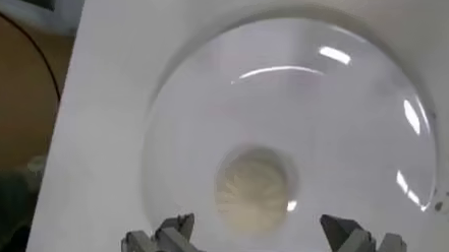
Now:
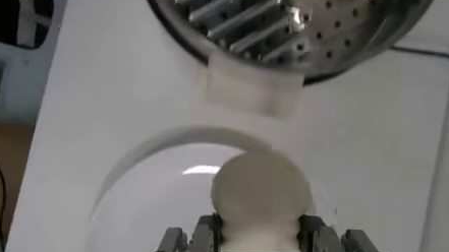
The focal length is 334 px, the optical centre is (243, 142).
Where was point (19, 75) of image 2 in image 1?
out of view
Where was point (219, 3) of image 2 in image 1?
out of view
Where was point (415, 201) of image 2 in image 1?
out of view
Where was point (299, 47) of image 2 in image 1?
out of view
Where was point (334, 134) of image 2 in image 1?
out of view
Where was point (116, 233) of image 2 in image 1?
[179, 132]
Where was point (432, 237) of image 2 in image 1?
out of view
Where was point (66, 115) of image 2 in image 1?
out of view
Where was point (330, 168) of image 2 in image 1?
out of view
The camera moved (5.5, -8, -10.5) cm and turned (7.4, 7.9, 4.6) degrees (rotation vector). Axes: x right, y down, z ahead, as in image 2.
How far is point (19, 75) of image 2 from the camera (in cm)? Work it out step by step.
Match in image 1: out of view, so can't triangulate
Depth ~ 90.9 cm
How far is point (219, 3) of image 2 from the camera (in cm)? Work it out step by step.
Match in image 1: out of view, so can't triangulate
Depth ~ 33.4 cm
